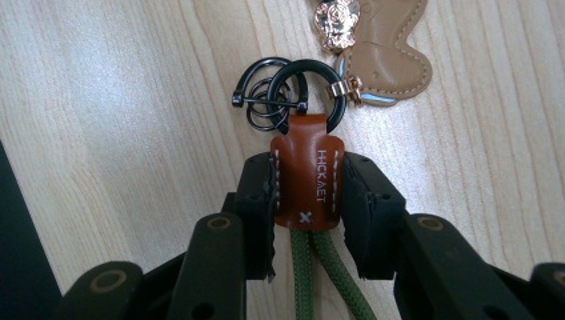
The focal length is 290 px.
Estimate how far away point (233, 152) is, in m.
0.11
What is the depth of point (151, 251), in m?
0.12
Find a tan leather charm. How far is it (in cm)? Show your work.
Pixel: (307, 151)
Edges: (307, 115), (307, 230)
Apparent size = 230 − 115 = 115 px
True size ≈ 3.4 cm
Depth = focal length × true size / apparent size = 290 × 3.4 / 115 = 8.6 cm
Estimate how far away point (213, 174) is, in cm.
11.1
